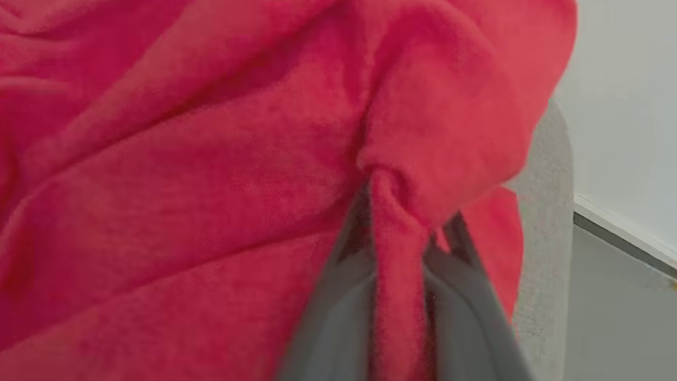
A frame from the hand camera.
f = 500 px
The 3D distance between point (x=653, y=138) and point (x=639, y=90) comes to 8 cm.
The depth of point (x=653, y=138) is 49 cm.
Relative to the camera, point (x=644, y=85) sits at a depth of 44 cm.
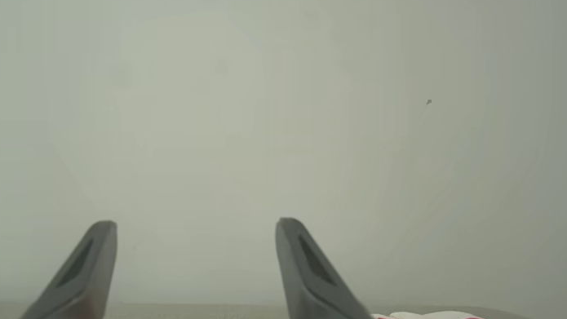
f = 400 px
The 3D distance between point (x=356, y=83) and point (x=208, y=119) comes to 19 cm.
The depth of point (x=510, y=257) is 60 cm.
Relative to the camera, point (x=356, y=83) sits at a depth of 54 cm.
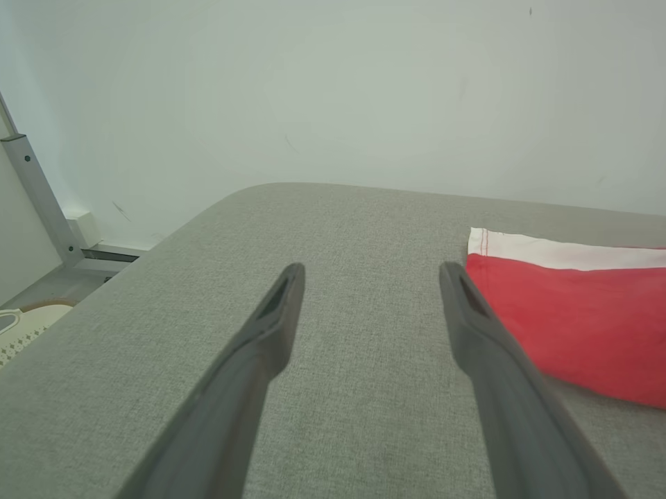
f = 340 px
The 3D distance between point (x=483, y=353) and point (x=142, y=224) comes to 97 cm.
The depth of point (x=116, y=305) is 31 cm.
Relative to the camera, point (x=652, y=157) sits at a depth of 52 cm.
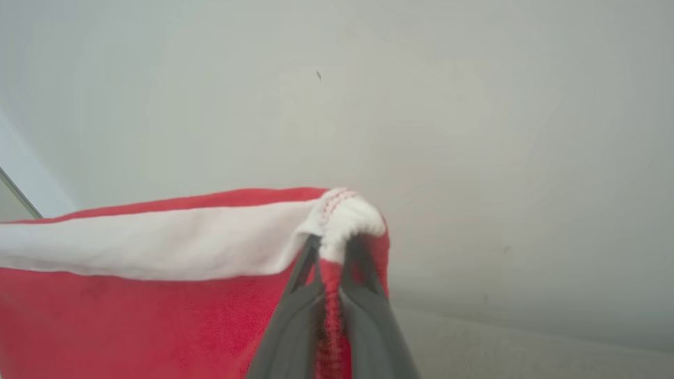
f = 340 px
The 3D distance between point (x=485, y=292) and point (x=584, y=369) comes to 18 cm.
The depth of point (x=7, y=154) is 82 cm.
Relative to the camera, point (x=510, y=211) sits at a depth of 38 cm.
